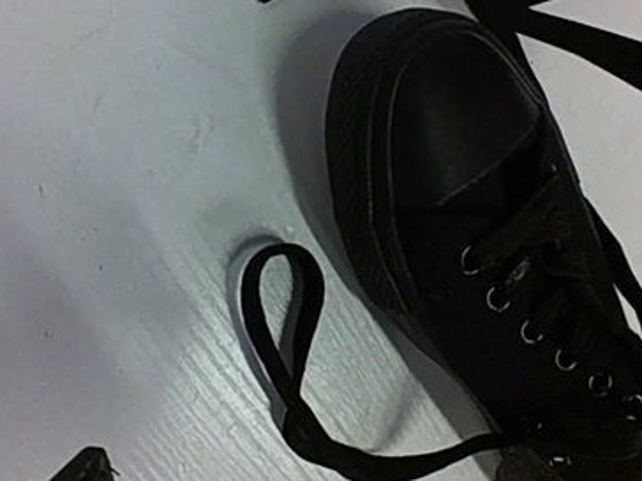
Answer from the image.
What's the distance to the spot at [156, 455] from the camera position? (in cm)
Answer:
Roughly 17.1 cm.
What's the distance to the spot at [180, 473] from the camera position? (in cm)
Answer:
Roughly 17.4 cm.
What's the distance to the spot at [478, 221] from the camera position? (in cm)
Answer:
Roughly 16.4 cm.
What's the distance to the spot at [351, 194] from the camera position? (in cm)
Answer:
Roughly 17.0 cm.
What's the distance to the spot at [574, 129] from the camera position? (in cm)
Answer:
Roughly 24.7 cm.
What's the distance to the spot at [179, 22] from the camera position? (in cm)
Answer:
Roughly 17.2 cm.
